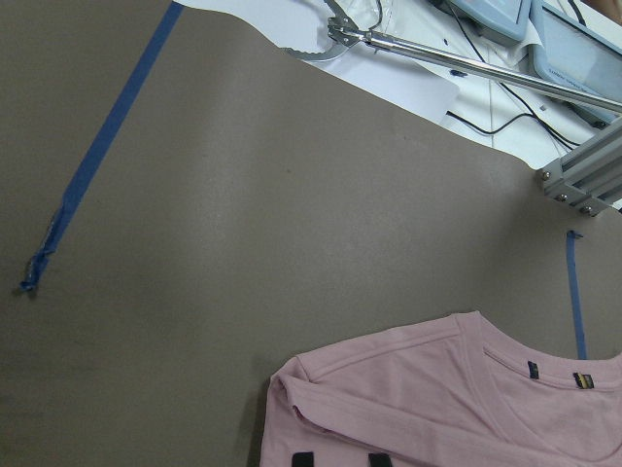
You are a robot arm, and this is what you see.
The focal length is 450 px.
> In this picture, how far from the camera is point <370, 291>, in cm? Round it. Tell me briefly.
The depth of point <370, 291> is 32 cm.
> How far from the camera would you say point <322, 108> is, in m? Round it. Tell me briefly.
The distance from the camera to point <322, 108> is 0.38 m.
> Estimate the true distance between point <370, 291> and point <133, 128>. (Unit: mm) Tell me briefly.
From point <370, 291> to point <133, 128> it is 195 mm.
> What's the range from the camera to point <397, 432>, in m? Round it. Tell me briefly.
From the lens, point <397, 432> is about 0.28 m away.
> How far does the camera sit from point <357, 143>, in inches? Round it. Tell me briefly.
Point <357, 143> appears at a camera distance of 15 in.
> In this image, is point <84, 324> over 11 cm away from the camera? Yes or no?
Yes
